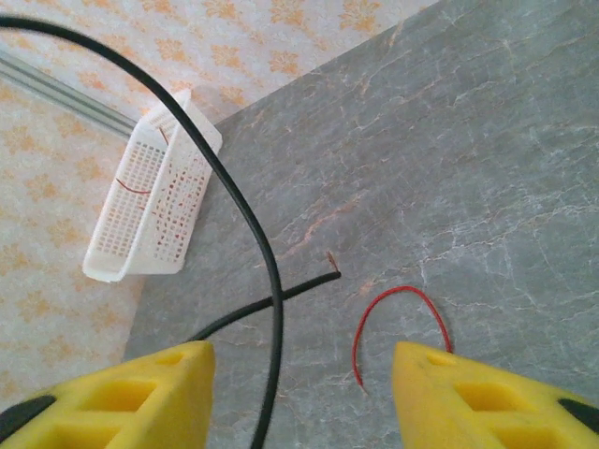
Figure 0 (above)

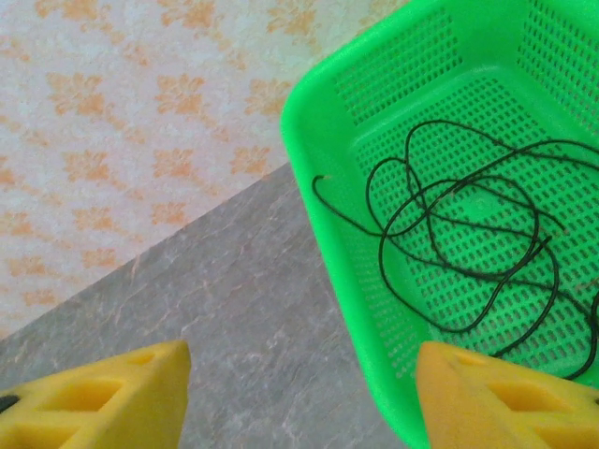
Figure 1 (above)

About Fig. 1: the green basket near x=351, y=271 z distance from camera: 28.1 cm
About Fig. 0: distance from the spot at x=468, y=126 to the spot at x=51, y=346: 78.1 cm
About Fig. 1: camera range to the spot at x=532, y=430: 5.7 cm
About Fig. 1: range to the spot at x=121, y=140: 40.1 cm
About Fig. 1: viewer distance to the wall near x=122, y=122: 38.4 cm
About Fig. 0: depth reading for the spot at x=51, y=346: 67.7 cm
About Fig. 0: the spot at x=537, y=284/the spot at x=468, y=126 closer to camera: the spot at x=537, y=284
